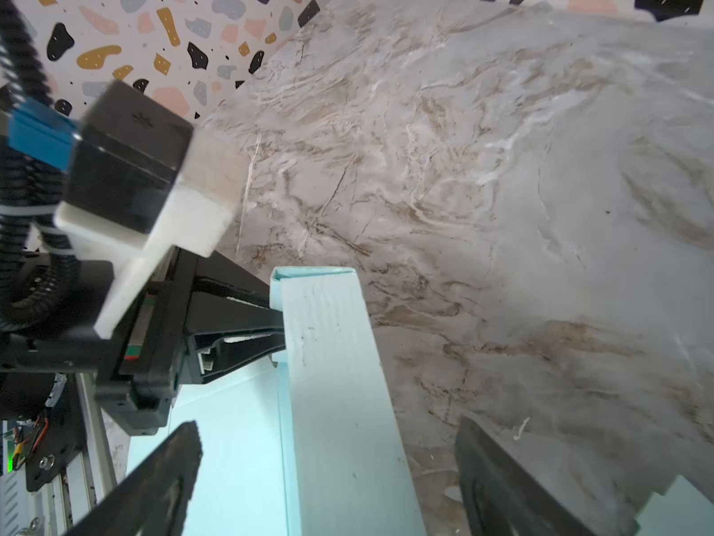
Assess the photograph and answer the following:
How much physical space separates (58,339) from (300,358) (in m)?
0.111

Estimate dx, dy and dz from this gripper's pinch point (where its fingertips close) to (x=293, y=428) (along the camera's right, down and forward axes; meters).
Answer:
(-0.012, 0.003, 0.011)

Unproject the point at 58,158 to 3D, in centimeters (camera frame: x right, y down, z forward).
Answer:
(-8.9, -3.1, 8.1)

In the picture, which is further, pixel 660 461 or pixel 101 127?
pixel 660 461

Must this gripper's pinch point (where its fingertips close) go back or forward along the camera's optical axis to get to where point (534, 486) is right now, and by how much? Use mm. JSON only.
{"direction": "back", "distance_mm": 22}

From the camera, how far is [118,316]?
116mm

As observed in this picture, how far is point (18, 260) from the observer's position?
98 millimetres

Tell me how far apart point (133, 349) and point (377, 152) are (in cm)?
32.4

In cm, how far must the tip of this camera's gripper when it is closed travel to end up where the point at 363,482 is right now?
2.1

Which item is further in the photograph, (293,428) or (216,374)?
(216,374)

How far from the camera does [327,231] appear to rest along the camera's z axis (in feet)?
1.118

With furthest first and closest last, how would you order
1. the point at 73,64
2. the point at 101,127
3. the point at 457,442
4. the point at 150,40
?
the point at 150,40 → the point at 73,64 → the point at 457,442 → the point at 101,127

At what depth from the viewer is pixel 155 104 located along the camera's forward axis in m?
0.087

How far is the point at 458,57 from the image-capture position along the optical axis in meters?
0.405

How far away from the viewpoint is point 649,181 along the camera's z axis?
27.5 cm

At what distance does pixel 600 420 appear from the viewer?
216mm

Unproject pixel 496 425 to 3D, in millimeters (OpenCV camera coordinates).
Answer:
(97, 105, 227)

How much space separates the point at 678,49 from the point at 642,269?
23.3 centimetres

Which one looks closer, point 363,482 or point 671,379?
point 363,482

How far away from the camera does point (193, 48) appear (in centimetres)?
51.2

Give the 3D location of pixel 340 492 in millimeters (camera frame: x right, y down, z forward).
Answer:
(-6, 67, 97)

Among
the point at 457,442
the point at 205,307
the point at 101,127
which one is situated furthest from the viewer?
the point at 205,307

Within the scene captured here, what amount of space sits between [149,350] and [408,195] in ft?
0.911

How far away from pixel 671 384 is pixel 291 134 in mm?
447

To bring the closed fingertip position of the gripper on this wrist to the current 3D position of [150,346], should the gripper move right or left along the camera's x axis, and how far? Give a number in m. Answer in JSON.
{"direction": "left", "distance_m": 0.077}

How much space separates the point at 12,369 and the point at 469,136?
0.401 metres

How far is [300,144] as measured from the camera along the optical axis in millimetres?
418
